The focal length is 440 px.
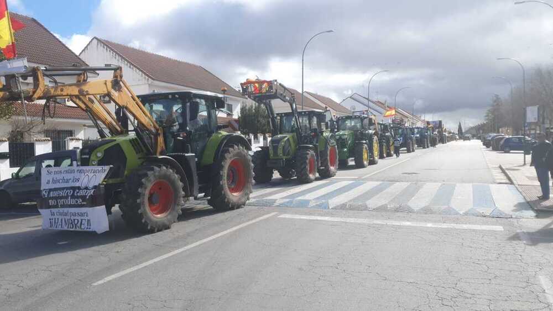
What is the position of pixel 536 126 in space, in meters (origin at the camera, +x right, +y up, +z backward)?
(21.65, 2.39, -36.78)

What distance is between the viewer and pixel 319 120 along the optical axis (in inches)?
672

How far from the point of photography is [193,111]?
9.12 metres

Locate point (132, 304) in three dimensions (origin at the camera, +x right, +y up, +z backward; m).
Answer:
(-1.51, -1.57, -4.65)

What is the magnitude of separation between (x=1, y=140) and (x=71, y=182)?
31.4ft

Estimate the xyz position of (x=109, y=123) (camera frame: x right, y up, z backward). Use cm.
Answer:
(-328, 63, -870)

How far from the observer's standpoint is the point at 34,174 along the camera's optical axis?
11.8 m

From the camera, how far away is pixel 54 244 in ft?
24.6

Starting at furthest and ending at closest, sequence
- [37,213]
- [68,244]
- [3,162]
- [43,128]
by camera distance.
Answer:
[43,128]
[3,162]
[37,213]
[68,244]

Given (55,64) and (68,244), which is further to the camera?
(55,64)

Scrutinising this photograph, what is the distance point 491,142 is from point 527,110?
24.8 metres

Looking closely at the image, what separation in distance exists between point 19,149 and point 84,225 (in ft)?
33.4

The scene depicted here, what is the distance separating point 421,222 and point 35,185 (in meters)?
9.71

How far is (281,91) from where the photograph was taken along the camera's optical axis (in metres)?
14.5

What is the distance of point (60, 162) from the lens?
1219cm

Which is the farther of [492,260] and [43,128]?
[43,128]

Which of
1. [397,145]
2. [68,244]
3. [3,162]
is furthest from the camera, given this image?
[397,145]

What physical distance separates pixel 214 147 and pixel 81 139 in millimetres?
11017

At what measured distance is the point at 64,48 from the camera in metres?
26.4

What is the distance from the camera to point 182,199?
8.39 metres

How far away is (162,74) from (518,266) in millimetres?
30090

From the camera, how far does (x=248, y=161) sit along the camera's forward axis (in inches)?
424

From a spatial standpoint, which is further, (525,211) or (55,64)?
(55,64)
